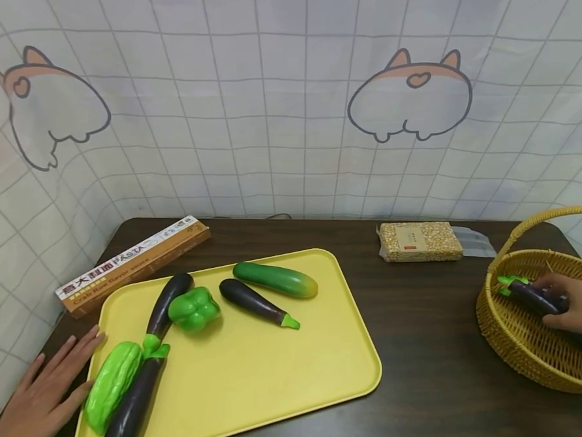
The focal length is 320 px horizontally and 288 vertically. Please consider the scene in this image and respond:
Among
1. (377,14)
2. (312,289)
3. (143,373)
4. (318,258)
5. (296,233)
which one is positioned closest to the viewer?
(377,14)

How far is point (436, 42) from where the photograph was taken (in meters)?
0.46

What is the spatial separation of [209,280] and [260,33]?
468 millimetres

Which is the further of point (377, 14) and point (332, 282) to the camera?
point (332, 282)

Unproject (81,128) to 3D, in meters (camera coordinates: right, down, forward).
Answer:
(-0.365, -0.175, 0.604)

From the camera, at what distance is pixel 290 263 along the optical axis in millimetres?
644

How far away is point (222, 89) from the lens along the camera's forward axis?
1.762 feet

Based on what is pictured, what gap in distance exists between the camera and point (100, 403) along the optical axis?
466 mm

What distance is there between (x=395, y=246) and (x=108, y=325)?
0.54m

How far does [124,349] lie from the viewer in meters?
0.52

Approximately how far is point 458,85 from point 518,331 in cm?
47.2

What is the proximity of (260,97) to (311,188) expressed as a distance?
0.807 feet

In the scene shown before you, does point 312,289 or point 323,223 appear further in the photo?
point 323,223

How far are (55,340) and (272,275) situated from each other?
0.37m

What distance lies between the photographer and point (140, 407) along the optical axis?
47.2 cm

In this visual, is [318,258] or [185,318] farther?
[318,258]

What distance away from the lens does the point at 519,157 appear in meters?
0.60

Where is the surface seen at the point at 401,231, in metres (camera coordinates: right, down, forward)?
(0.235, 0.030, 0.672)

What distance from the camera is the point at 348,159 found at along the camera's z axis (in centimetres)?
64.7

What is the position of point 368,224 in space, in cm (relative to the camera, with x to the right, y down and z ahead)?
(19.1, 1.6, 78.0)

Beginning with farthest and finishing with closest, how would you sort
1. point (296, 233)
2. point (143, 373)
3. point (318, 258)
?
point (296, 233), point (318, 258), point (143, 373)

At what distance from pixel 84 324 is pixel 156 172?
33.3 centimetres

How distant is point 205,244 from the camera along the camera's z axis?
2.415 ft
